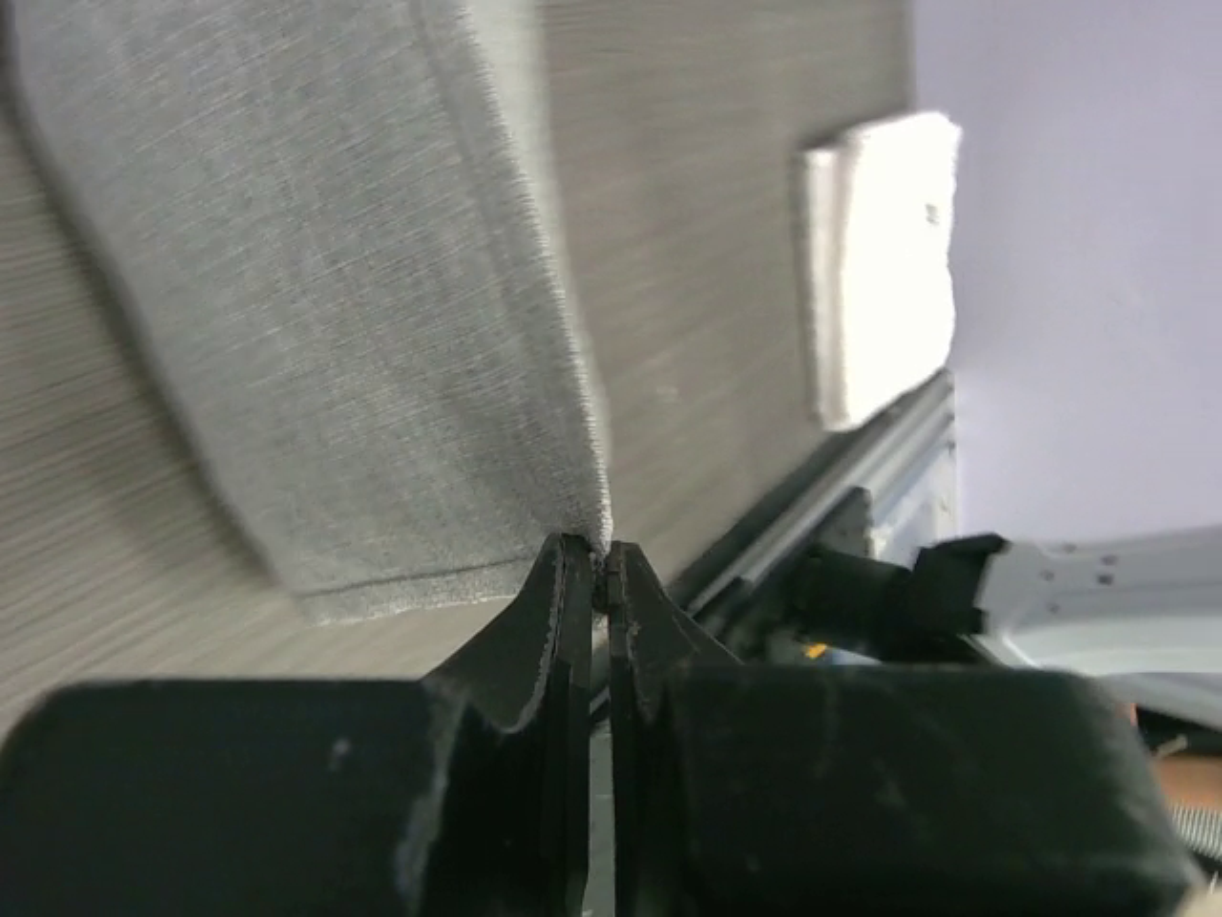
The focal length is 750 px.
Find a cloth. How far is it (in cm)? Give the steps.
Location: (881, 190)
Edge pixels: (883, 121), (883, 407)
Span in pixels = 407 − 121 = 286 px
Actual span ≈ 18.8 cm
Distance from the camera = focal length × actual span ÷ span in pixels = 750 × 18.8 ÷ 286 = 49.3 cm
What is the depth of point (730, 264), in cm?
41.3
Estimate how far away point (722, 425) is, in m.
0.425
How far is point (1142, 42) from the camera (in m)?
0.509
